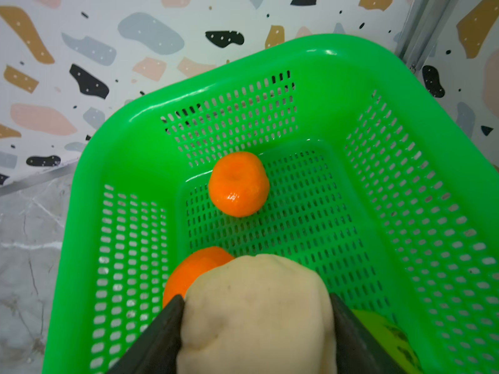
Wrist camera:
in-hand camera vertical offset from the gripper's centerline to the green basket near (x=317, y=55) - Up: 0.101 m
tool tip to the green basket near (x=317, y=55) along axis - 0.145 m
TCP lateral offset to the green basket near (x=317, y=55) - Right: 0.051 m
